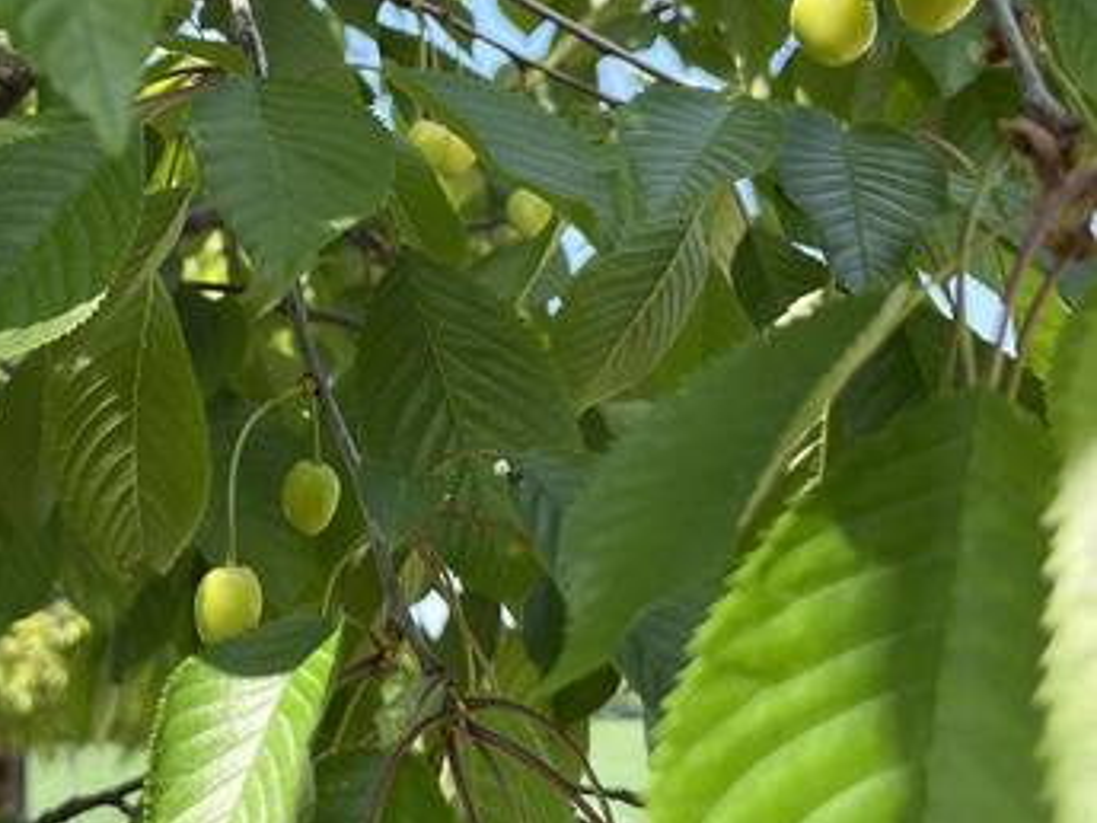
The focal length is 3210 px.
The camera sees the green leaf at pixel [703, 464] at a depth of 407mm.
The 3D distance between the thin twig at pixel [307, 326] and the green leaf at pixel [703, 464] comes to 284mm.
